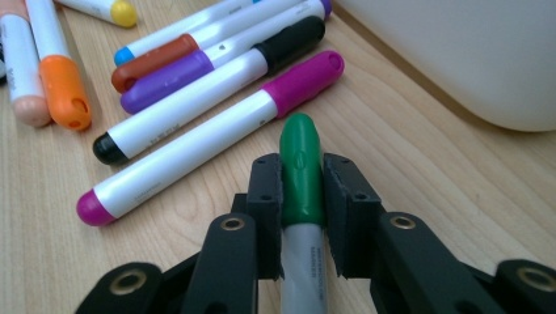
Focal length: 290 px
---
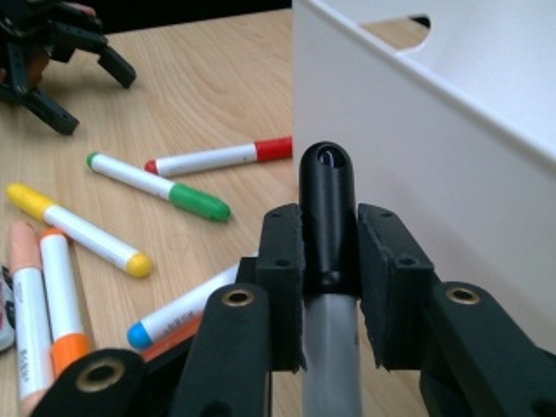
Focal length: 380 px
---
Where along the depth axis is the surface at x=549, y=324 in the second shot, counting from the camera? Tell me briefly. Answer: Close to 4.4 inches.
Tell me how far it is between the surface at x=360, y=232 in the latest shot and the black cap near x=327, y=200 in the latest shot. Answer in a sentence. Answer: The distance is about 0.6 inches.
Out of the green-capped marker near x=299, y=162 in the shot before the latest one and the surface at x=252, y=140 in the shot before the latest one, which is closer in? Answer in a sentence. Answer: The green-capped marker near x=299, y=162 in the shot before the latest one is in front.
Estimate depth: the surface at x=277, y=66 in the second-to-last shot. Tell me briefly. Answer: Depth: 6.0 inches.
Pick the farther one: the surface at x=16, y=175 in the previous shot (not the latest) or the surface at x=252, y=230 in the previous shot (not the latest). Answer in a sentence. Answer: The surface at x=16, y=175 in the previous shot (not the latest) lies farther out.
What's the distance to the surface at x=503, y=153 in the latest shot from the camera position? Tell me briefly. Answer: About 4.1 inches from the camera.
